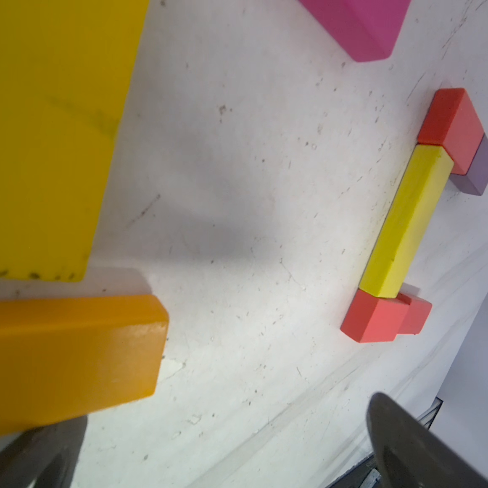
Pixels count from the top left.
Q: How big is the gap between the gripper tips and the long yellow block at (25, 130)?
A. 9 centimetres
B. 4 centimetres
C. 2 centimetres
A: A
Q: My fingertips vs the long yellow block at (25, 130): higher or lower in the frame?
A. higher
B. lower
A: B
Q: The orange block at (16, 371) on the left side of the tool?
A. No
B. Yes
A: B
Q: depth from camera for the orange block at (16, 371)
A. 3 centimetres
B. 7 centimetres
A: B
